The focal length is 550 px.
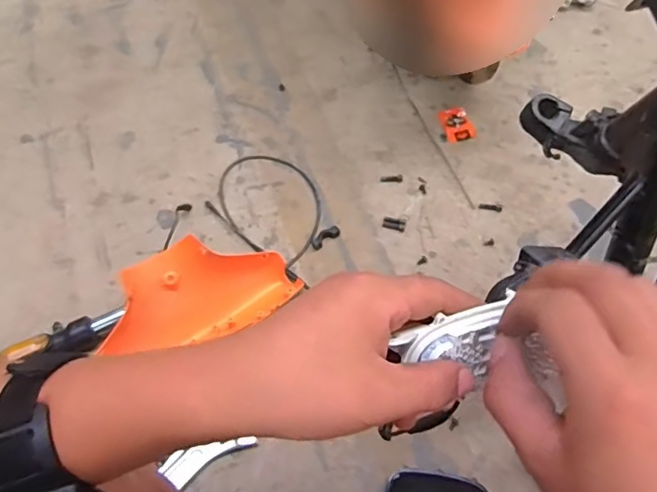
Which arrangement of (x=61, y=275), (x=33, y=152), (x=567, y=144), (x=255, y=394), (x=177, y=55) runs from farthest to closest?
(x=177, y=55), (x=33, y=152), (x=61, y=275), (x=567, y=144), (x=255, y=394)

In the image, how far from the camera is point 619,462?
19.9 centimetres

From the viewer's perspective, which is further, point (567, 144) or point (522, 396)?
point (567, 144)

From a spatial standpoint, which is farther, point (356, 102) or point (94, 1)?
point (94, 1)

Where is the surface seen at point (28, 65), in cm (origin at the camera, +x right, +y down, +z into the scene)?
(-61.3, -37.0, 111.7)

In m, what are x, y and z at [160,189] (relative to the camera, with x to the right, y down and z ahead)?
(-0.296, -0.100, 0.962)

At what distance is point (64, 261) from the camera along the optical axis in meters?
0.89

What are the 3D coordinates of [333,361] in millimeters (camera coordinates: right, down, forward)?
(2, 51, 243)

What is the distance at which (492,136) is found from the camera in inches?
39.10

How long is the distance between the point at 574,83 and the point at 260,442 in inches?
34.19

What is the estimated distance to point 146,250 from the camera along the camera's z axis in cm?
90.9

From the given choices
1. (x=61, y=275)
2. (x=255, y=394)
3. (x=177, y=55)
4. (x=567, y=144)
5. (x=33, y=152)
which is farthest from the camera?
(x=177, y=55)

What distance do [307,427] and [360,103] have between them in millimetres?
874

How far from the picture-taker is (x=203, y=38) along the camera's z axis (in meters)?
1.13

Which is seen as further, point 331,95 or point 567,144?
point 331,95

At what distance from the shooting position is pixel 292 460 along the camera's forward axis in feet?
2.42

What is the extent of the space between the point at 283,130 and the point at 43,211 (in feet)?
1.45

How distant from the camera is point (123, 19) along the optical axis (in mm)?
1180

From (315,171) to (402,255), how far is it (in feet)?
0.72

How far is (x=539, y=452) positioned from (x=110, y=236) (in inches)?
32.53

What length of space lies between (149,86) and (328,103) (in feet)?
1.17

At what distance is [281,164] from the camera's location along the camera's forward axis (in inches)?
38.31

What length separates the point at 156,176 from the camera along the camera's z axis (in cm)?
97.2
